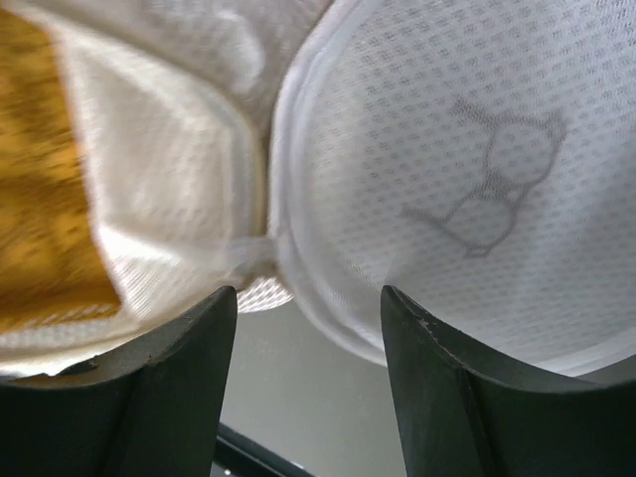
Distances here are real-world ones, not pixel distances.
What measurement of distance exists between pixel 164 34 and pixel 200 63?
1.4 cm

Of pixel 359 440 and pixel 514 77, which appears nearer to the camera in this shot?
pixel 514 77

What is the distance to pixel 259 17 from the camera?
128mm

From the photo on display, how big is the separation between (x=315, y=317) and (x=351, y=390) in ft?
0.25

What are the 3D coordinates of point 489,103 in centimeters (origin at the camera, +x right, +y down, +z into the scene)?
(6.1, -4.9, 13.7)

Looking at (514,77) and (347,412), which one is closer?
(514,77)

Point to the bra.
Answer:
(40,200)

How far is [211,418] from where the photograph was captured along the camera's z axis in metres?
0.11

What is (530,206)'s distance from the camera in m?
0.14

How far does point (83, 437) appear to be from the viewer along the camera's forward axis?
53 mm

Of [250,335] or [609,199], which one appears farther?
[250,335]

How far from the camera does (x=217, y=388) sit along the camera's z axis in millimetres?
117

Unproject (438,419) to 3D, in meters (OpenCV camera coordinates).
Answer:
(0.025, 0.037, 0.081)

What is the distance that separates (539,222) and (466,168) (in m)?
0.03

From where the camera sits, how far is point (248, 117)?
13.6 centimetres

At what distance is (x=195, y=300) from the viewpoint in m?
0.15

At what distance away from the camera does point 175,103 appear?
135mm

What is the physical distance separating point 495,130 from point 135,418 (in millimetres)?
138
